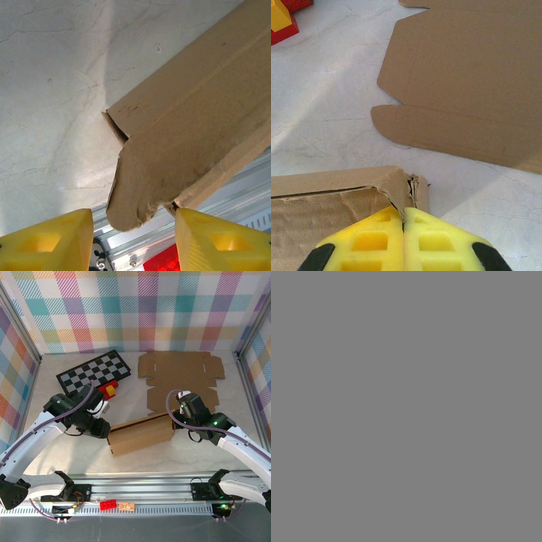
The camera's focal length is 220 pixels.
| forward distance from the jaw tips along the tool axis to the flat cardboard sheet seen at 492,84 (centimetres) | 21.4 |
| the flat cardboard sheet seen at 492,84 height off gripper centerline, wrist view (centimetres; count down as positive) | -0.7 |
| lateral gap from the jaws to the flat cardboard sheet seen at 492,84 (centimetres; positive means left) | -11.6 |
